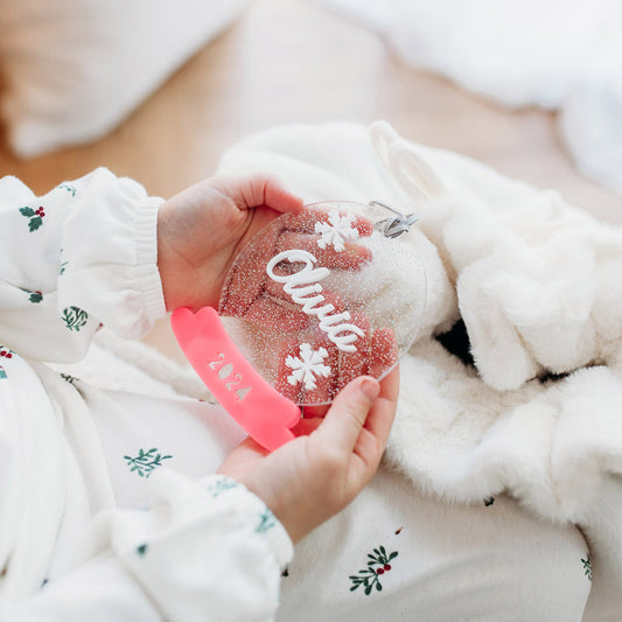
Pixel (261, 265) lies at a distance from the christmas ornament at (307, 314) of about 32 mm.
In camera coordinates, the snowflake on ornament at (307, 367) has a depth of 374 mm.
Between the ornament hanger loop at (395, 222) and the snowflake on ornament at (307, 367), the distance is 66 mm.
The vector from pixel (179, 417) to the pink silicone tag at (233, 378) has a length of 36 mm.
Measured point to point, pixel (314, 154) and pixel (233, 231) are 77 mm apart.
